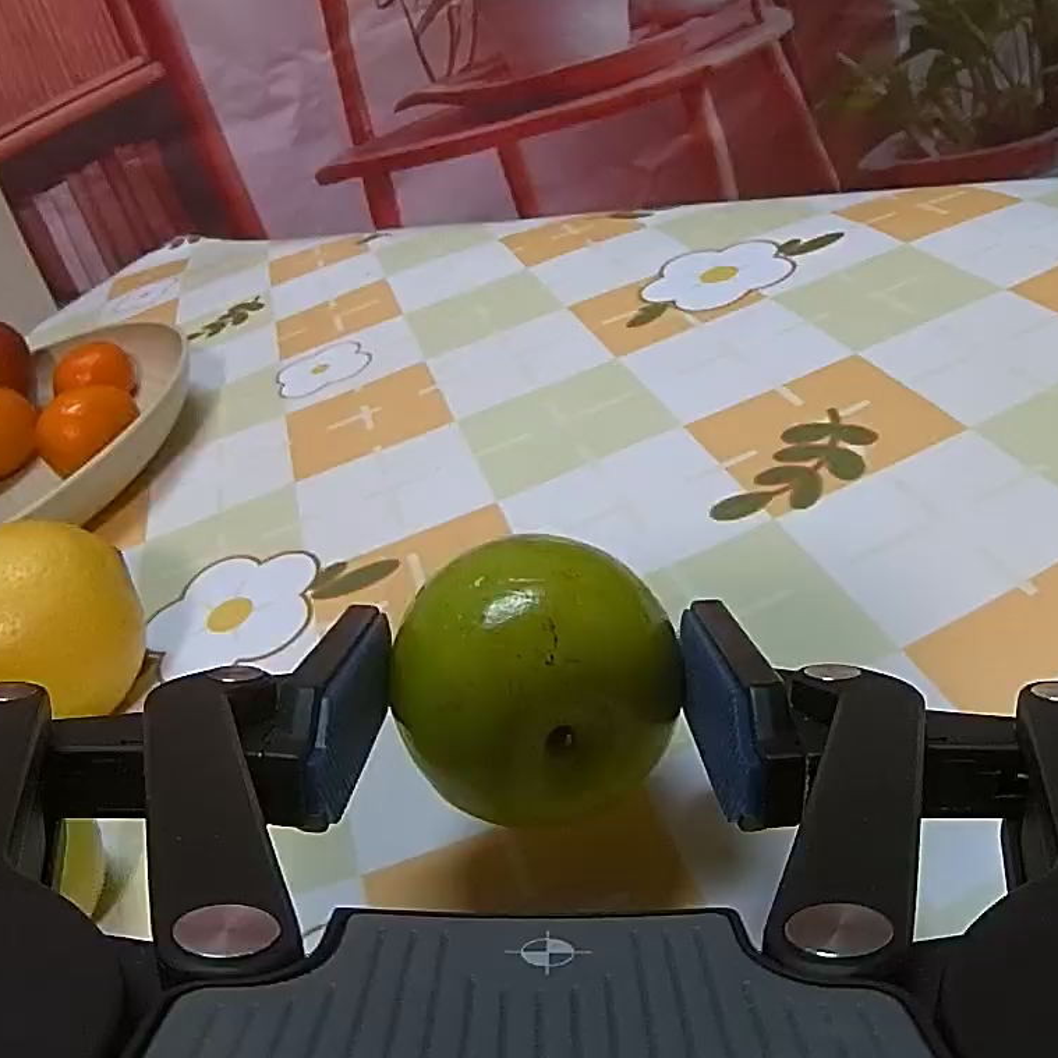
Is the green fruit @ (531, 669)'s width bigger than 8cm? -> no
